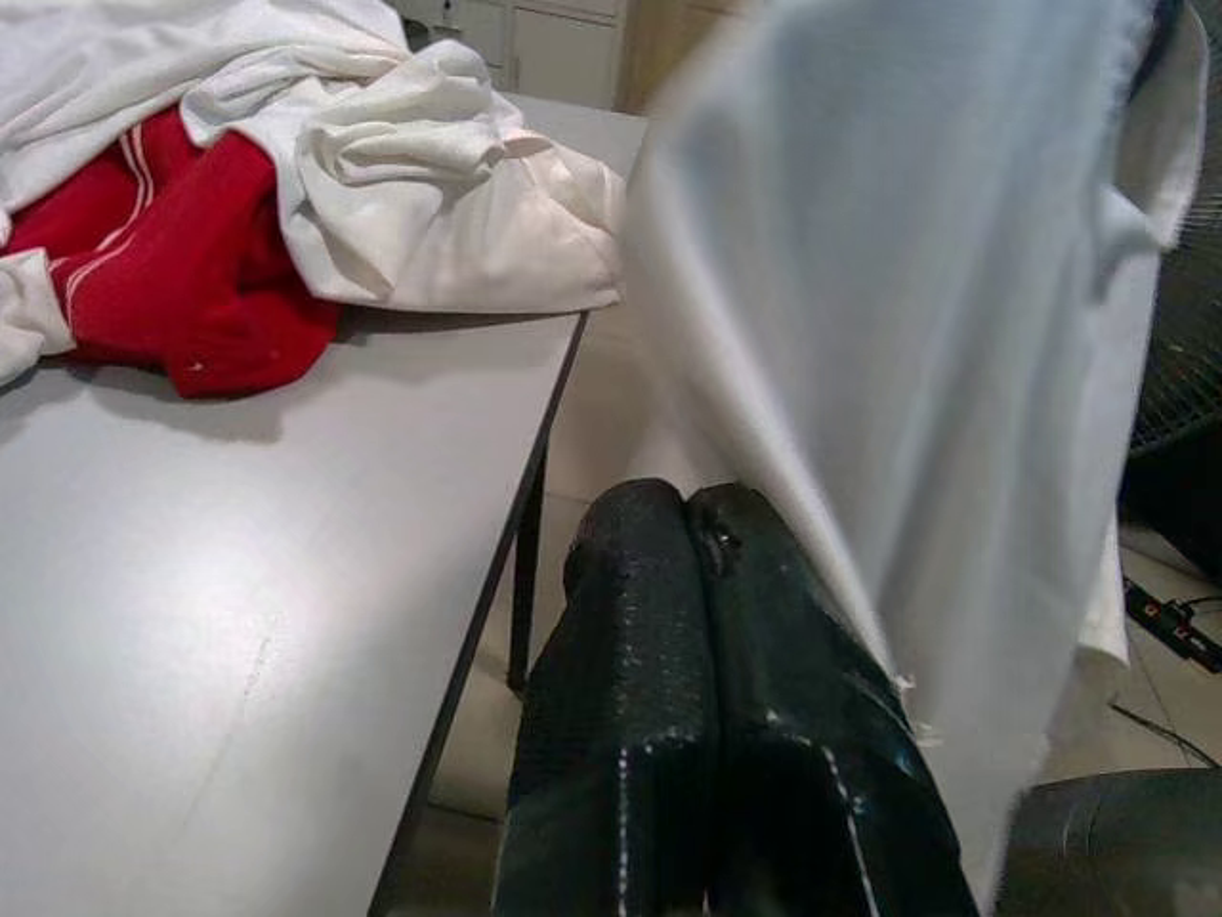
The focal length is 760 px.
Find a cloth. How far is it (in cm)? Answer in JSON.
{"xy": [176, 277], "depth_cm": 26.0}
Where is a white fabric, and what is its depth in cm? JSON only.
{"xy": [871, 176], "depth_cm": 10.0}
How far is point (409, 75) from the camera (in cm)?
32.2
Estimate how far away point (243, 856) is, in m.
0.166
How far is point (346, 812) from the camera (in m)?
0.176
